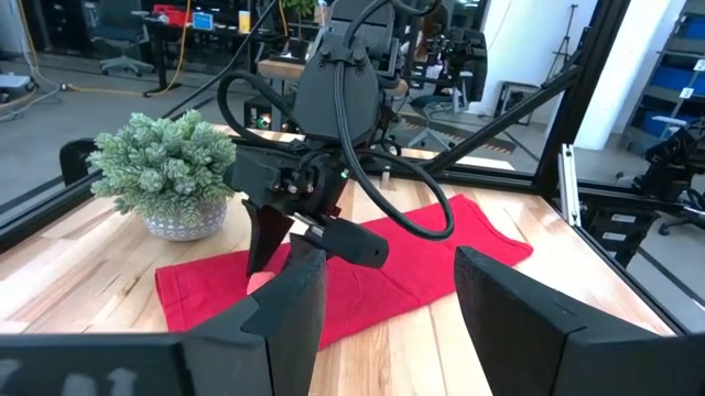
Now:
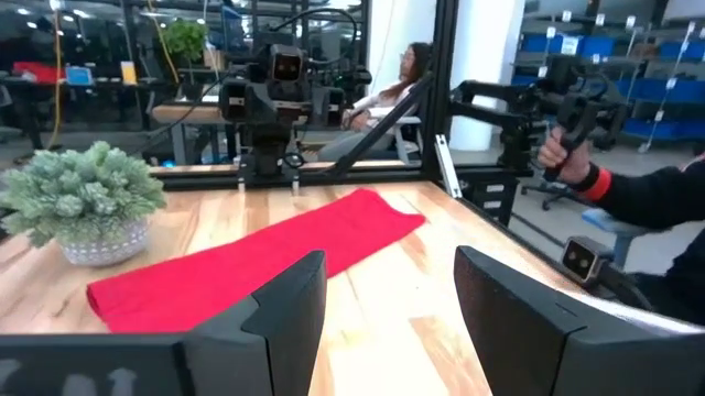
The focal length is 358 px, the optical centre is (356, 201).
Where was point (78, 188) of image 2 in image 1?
[162, 163]
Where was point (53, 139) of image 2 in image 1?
[175, 78]
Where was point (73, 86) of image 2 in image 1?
[197, 30]
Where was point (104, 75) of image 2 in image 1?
[223, 22]
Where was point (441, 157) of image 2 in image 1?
[563, 172]
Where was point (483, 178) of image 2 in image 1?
[610, 203]
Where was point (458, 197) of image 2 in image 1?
[576, 225]
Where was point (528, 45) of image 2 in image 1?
[688, 29]
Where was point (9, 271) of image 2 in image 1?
[99, 227]
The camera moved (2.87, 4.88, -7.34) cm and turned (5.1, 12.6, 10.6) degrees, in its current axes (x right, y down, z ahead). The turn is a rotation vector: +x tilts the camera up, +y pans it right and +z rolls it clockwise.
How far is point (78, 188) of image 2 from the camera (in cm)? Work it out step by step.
Same point in image 1: (162, 163)
Lens distortion: small
With the camera's turn undone = (162, 163) rotated by (-5.1, -12.6, -10.6) degrees = (43, 242)
Disparity in y = 242 - 188 = 54 px
Pixels from centre = 242 - 201 = 41 px
Depth = (focal length * move down - pixels from centre * move ahead) / disparity = (358 * 4.88 - 41 * (-7.34)) / 54 = (1747.04 - (-300.94)) / 54 = 2047.98 / 54 = 37.9 cm
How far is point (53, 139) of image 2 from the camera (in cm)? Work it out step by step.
Same point in image 1: (175, 78)
Lens distortion: small
With the camera's turn undone = (175, 78) rotated by (-5.1, -12.6, -10.6) degrees = (48, 144)
Disparity in x = 48 - 53 = -5 px, too small to triangulate
Depth ≈ 353.7 cm
